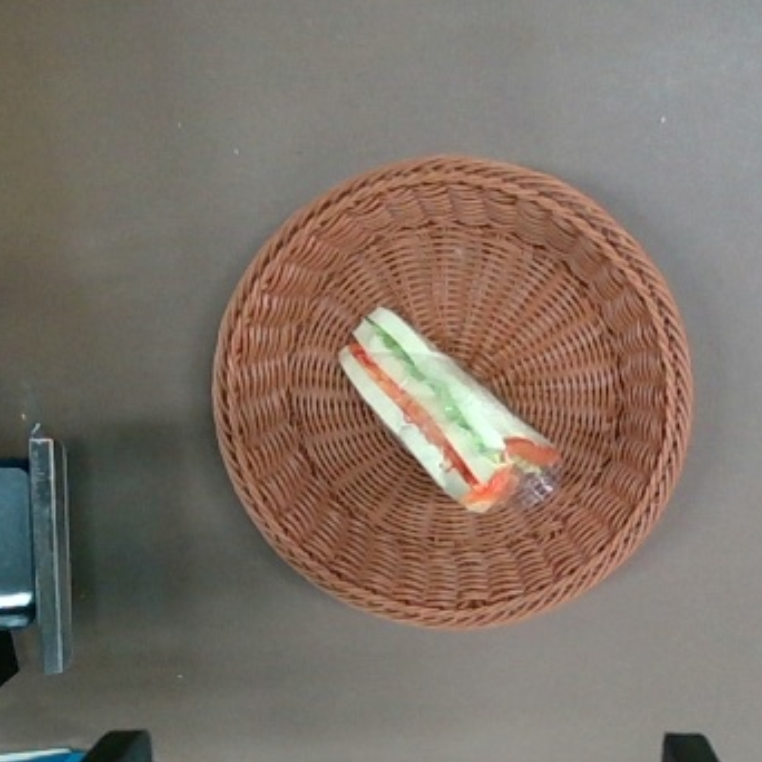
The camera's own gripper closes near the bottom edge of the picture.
Please report the left/right offset of the basket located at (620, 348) from the gripper.
Answer:
That's 10 cm to the right.
How much approach distance remains between the fingertips and the basket?
Answer:
40 cm or so.
I need the approach-axis distance from the fingertips to the sandwich.
Answer:
Still 33 cm.
